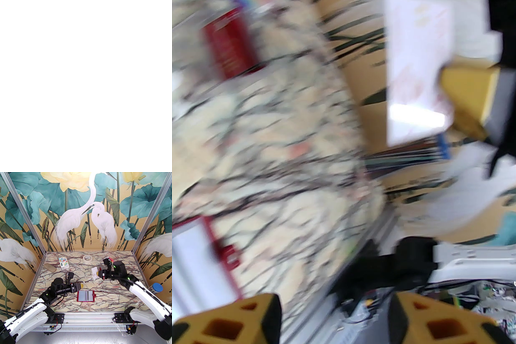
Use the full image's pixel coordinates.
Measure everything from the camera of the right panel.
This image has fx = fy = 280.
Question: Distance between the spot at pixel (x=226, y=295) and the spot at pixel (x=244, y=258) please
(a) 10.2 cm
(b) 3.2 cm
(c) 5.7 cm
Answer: (c)

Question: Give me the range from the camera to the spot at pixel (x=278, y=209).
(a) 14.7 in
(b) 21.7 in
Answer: (a)

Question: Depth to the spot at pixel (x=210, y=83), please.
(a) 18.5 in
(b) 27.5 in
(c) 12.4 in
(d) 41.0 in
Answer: (c)

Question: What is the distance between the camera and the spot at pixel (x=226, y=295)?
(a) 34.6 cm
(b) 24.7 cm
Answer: (b)

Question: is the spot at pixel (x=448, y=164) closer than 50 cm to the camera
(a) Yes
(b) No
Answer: (b)

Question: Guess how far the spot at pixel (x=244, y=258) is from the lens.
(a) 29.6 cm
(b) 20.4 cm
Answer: (a)

